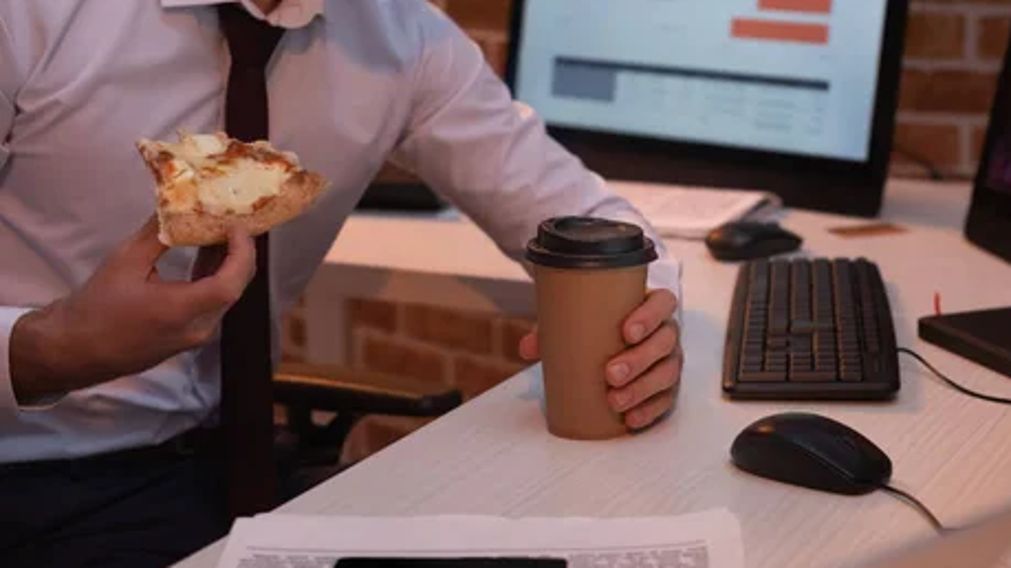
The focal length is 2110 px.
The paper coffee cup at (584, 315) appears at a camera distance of 1.46 m.
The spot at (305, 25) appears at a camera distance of 1.77 m.
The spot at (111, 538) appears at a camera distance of 1.65 m.
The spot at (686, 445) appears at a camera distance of 1.47 m.
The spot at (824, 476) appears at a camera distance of 1.37 m.
